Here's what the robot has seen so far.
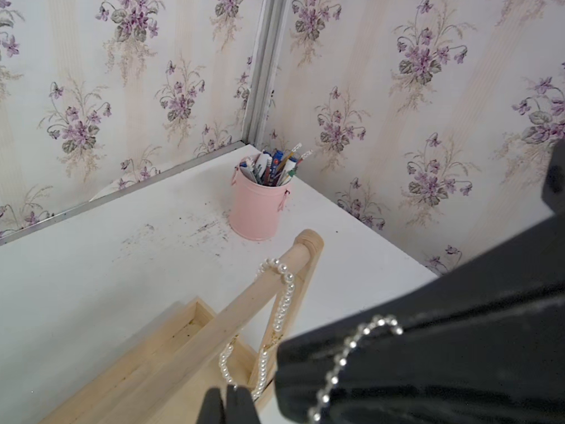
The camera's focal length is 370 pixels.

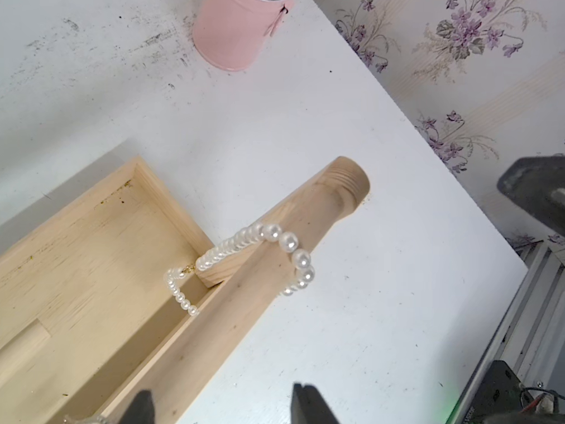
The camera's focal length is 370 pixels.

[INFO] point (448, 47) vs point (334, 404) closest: point (334, 404)
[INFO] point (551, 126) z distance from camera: 56.3 cm
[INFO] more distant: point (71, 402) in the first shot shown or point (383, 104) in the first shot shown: point (383, 104) in the first shot shown
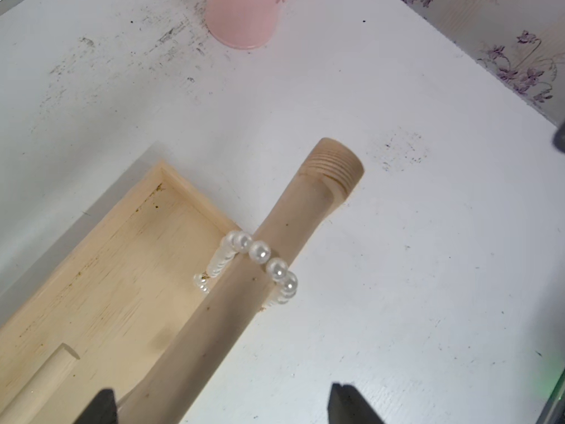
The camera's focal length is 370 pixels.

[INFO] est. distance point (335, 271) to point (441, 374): 13.6 cm
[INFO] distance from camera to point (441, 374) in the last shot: 40.6 cm
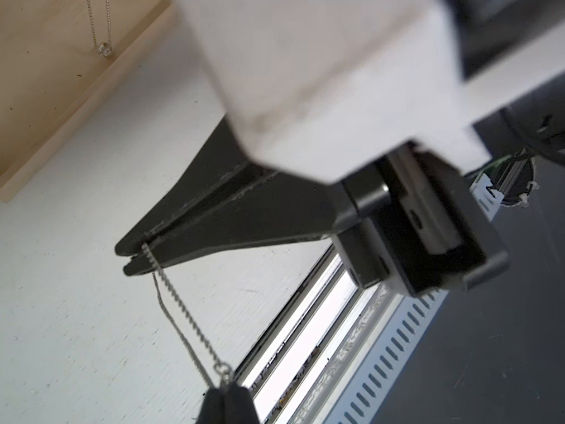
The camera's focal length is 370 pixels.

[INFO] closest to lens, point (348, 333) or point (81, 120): point (81, 120)
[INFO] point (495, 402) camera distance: 46.4 cm
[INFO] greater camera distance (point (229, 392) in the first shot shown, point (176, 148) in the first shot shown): point (176, 148) in the first shot shown
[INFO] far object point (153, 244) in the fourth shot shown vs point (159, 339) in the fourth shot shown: point (159, 339) in the fourth shot shown
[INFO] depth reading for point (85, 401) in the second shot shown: 31.0 cm
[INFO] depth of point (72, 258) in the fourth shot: 32.5 cm
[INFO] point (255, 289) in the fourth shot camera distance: 38.4 cm
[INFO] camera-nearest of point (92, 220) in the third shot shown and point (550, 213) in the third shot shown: point (92, 220) in the third shot shown
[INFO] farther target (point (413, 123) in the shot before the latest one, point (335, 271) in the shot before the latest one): point (413, 123) in the shot before the latest one
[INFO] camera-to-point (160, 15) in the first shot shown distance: 60.8 cm
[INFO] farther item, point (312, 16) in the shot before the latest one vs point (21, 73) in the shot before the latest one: point (312, 16) in the shot before the latest one
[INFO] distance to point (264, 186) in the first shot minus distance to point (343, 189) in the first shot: -26.5 cm
